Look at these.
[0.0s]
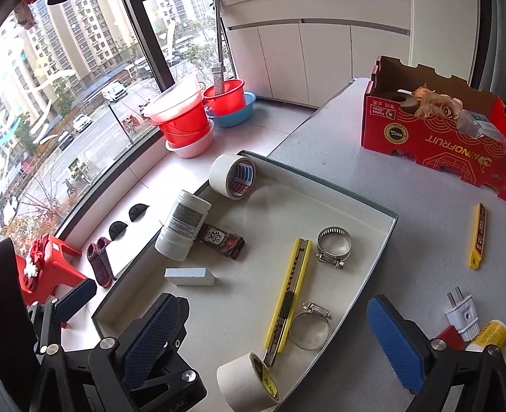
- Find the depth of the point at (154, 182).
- roughly 129.8 cm
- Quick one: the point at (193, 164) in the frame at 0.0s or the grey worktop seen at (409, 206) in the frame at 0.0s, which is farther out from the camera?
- the point at (193, 164) in the frame at 0.0s
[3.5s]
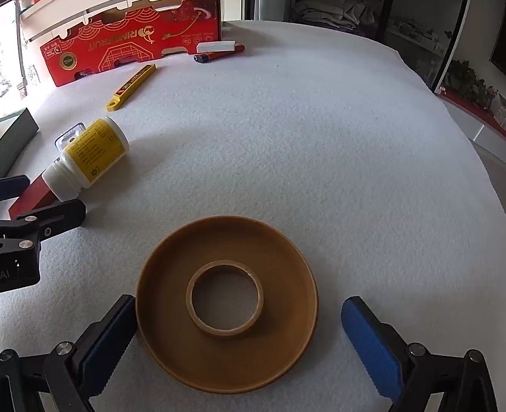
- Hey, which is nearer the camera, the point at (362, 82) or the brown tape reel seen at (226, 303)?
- the brown tape reel seen at (226, 303)
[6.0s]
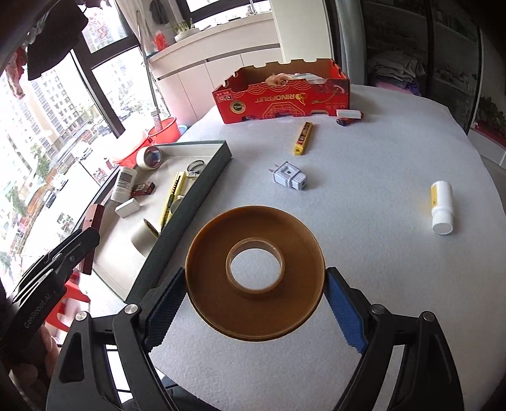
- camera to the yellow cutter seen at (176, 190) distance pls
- roughly 29.5 cm
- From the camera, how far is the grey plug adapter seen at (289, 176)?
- roughly 24.8 cm
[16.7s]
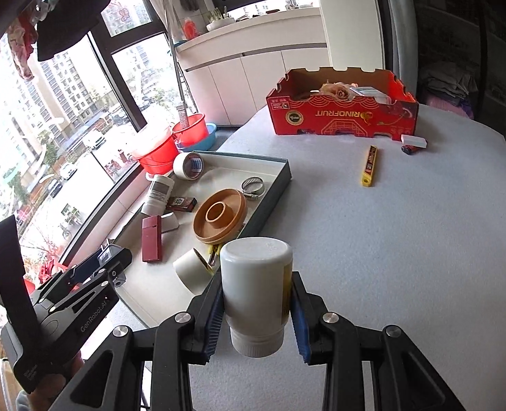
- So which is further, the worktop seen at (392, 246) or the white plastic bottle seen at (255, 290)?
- the worktop
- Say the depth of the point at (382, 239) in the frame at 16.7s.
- roughly 21.6 cm
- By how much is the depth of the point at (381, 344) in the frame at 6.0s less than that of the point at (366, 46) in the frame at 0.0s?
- 71.2 cm
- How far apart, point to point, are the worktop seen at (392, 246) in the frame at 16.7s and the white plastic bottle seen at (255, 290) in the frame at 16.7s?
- roughly 20.2 cm
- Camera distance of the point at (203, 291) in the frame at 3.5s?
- roughly 11.0 cm
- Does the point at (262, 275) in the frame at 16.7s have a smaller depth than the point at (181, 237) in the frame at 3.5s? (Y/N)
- Y
